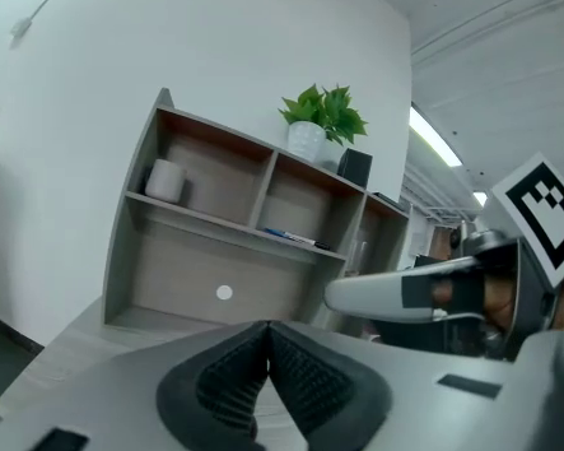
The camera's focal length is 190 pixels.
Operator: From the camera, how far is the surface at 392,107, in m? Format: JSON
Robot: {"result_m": 0.779}
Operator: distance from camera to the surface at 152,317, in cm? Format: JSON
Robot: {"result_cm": 45.4}
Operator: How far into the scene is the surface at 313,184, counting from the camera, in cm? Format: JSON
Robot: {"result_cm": 64.0}
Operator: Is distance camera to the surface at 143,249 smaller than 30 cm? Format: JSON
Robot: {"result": false}
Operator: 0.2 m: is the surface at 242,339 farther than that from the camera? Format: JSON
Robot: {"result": false}
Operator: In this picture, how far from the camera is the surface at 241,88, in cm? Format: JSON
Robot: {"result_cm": 53.8}
